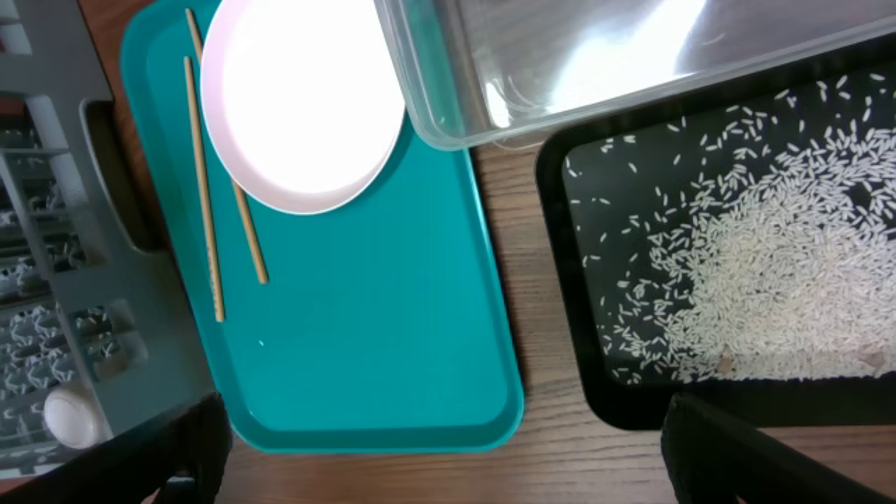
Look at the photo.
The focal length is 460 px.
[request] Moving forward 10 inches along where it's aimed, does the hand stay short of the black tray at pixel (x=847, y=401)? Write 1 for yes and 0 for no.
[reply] 0
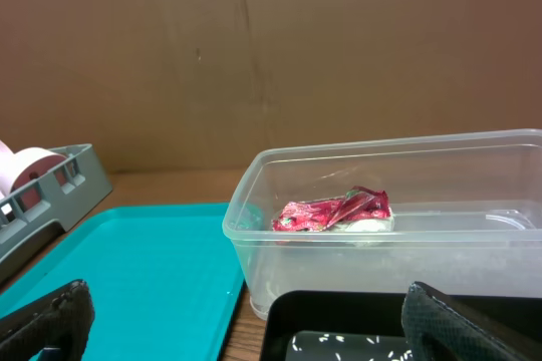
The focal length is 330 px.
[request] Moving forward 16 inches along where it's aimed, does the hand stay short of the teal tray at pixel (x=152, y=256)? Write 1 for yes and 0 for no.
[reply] 0
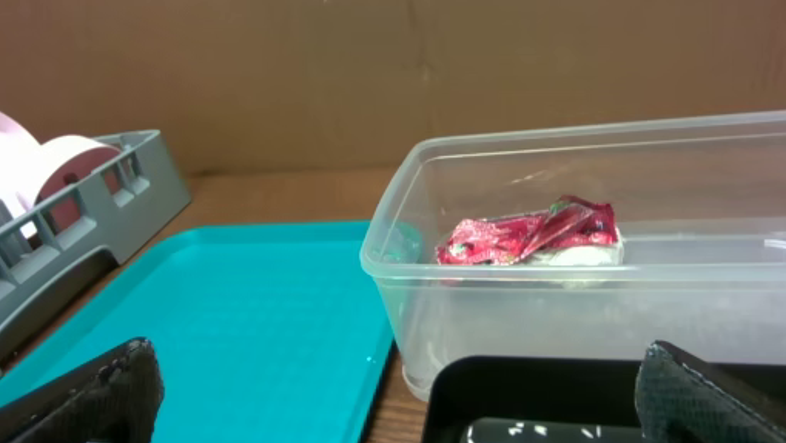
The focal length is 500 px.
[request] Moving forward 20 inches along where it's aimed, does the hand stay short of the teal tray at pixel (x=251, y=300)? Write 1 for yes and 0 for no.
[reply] 0
